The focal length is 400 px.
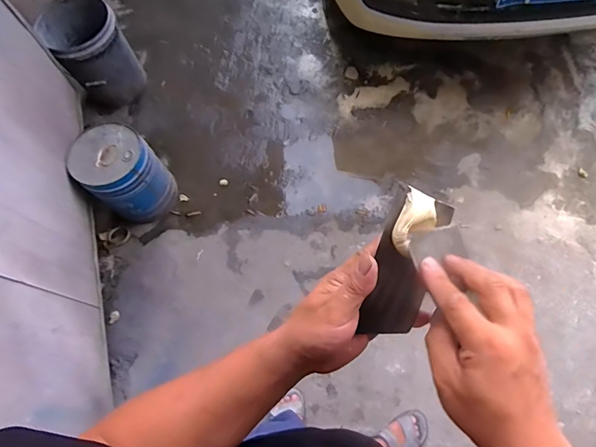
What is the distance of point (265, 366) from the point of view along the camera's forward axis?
34.5 centimetres

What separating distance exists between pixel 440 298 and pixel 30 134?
1566mm

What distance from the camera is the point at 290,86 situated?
205.2 centimetres

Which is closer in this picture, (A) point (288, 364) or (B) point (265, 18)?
(A) point (288, 364)

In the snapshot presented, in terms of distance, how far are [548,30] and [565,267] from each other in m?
1.011

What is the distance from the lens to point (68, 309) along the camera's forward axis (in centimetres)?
130.0

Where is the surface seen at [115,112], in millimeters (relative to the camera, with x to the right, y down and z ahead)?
(-899, -551, 2092)

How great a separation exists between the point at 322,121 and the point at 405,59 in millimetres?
565

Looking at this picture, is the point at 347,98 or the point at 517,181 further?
the point at 347,98

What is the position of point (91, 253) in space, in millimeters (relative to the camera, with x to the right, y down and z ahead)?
(-763, 112, 1568)

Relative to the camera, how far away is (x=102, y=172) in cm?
156.9

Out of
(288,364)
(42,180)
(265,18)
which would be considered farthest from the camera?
(265,18)

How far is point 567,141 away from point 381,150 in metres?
0.896

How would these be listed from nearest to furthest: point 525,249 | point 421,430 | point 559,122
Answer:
point 421,430 → point 525,249 → point 559,122

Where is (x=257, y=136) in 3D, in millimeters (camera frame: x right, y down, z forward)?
(-186, -416, 1953)

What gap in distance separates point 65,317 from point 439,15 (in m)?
1.656

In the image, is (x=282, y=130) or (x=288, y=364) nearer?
(x=288, y=364)

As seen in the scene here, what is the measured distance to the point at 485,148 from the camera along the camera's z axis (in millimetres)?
1813

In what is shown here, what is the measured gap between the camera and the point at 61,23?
6.200ft

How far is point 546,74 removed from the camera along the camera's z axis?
6.308 ft

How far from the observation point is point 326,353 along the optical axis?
331mm

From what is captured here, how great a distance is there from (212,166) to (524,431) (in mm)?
1811

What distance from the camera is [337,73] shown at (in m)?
2.066
